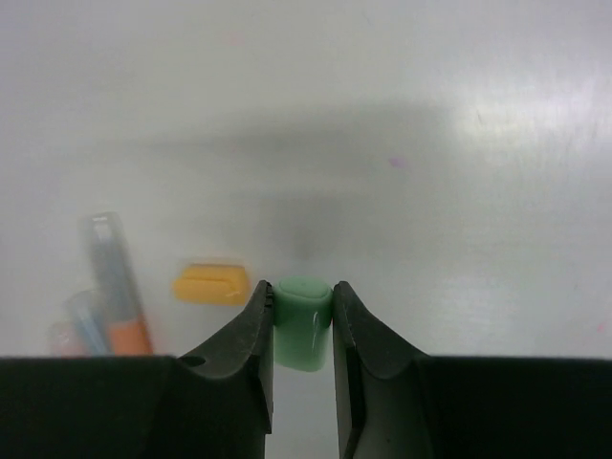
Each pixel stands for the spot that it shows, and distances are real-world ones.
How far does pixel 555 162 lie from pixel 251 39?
0.522ft

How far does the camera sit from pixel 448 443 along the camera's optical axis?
0.124 ft

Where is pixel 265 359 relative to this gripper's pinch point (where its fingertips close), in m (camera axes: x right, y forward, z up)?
(-0.010, -0.049, -0.010)

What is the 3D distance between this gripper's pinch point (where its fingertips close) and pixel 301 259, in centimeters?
6.7

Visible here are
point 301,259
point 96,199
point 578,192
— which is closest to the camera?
point 578,192

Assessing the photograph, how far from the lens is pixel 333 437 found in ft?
0.782

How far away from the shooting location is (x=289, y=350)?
0.137m

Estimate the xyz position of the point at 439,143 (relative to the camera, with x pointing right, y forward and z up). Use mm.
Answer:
(62, 182, 43)

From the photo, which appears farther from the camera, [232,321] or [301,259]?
[301,259]

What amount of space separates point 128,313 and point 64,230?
0.072 m

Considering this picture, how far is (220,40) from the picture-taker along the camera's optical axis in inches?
7.76

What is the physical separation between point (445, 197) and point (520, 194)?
1.35 inches

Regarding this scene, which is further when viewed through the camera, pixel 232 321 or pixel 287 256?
pixel 287 256

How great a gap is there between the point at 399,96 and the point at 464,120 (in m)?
0.033

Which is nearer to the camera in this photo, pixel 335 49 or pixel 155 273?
pixel 335 49

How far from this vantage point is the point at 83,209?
0.246 m

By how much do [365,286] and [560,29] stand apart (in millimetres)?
148

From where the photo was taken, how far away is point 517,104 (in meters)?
0.169

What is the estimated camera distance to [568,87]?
0.163 meters

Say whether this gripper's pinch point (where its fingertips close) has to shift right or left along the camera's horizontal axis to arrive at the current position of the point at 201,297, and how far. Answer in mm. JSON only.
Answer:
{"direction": "left", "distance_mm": 62}

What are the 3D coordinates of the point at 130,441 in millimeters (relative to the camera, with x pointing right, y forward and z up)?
(-17, 34, -19)

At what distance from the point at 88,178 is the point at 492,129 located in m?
0.237

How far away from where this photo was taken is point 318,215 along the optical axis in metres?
0.206

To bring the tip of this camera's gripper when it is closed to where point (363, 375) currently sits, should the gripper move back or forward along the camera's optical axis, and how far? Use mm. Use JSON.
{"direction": "back", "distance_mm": 79}

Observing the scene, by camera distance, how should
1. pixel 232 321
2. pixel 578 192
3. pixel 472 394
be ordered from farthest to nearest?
pixel 578 192
pixel 232 321
pixel 472 394

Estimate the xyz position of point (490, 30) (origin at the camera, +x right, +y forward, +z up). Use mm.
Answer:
(80, 165, 90)

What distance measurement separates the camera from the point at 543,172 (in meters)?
0.173
